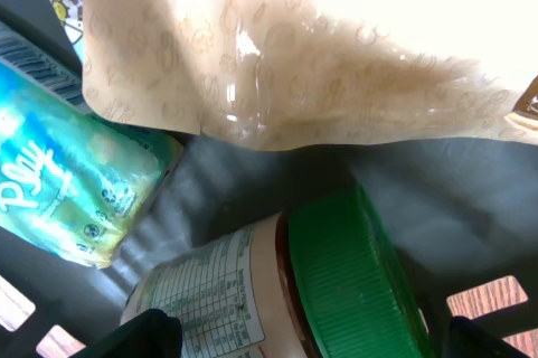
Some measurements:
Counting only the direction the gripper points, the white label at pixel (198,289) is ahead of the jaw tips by 8 millimeters.
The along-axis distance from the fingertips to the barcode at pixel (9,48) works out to 38 millimeters.
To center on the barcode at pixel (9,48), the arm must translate left.
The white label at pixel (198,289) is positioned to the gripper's left.
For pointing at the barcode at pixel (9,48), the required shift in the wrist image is up.
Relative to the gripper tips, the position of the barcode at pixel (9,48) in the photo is higher.
